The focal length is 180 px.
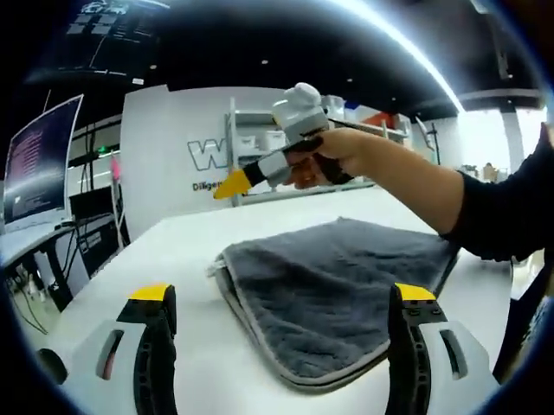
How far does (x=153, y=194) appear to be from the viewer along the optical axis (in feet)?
7.033

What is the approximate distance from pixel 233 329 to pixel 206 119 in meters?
2.931

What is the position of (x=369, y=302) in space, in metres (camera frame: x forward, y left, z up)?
(0.158, -0.094, -0.101)

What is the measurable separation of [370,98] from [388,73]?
3.452 feet

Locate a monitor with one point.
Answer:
[39, 160]

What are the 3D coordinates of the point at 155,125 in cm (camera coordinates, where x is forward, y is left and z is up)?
(203.7, 182.0, 118.1)

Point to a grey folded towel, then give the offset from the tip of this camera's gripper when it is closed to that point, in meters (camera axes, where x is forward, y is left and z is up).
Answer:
[338,281], offset (0.085, -0.075, -0.044)

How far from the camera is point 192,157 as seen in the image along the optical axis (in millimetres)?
2421

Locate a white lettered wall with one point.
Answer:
(164,156)

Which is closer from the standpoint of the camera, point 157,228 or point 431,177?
point 431,177

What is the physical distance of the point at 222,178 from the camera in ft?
8.699

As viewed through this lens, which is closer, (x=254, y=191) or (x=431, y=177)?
(x=431, y=177)

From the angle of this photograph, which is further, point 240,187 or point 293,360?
point 240,187

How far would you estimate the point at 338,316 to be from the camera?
5.89 inches

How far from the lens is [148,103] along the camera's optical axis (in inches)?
75.02

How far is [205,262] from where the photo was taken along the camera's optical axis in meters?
0.319

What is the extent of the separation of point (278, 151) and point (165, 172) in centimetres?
260.6

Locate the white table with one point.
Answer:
(173, 251)

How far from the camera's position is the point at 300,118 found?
0.222 meters

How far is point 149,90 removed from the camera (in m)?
1.862

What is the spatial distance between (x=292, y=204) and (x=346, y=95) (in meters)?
3.536
